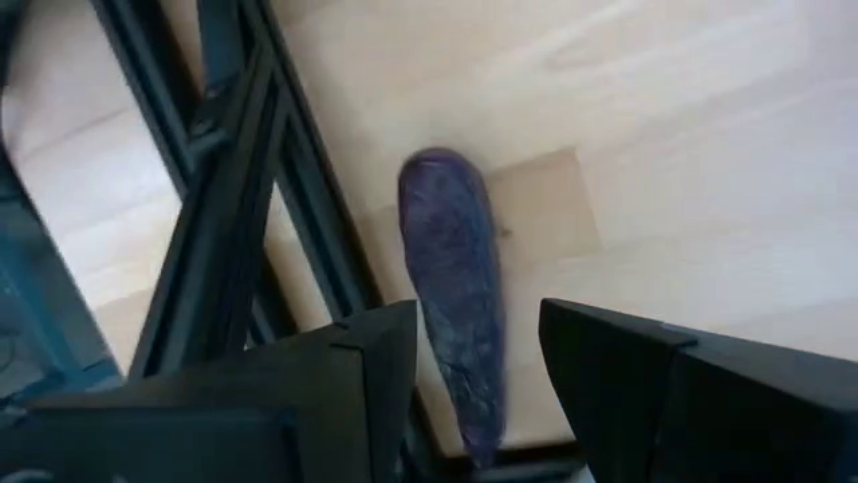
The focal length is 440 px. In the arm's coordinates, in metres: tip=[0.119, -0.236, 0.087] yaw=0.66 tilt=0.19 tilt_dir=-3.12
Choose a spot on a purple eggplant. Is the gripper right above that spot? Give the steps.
Purple eggplant: pixel (448, 297)
Going straight down, the gripper lands at: (486, 246)
Offset right in the picture ≈ -0.016 m
Offset up in the picture ≈ -0.024 m
Picture right, in the arm's axes = (cos(yaw), sin(yaw)) = (cos(0.66), sin(0.66)) = (0.790, 0.613)
Picture up, in the arm's axes = (-sin(yaw), cos(yaw)) = (-0.613, 0.790)
Move = offset right × picture right + offset up × picture up = -0.016 × (0.790, 0.613) + (-0.024) × (-0.613, 0.790) = (0.002, -0.029) m
New position = tip + move = (0.119, -0.236) + (0.002, -0.029) = (0.121, -0.265) m
Length of the move = √(0.002² + (-0.029)²) = 0.029 m
Lined up (within 0.02 m)? 0.029 ≥ 0.02, so no
